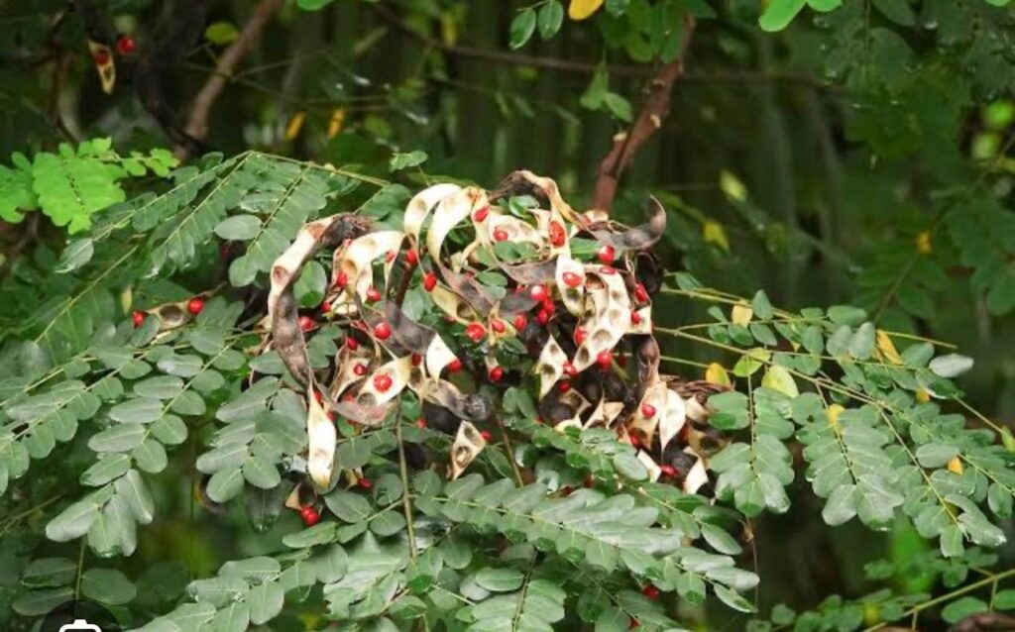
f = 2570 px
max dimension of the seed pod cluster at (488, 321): 0.7 ft
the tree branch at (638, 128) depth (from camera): 5.7 ft
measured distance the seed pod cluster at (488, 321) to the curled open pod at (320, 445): 0.4 ft
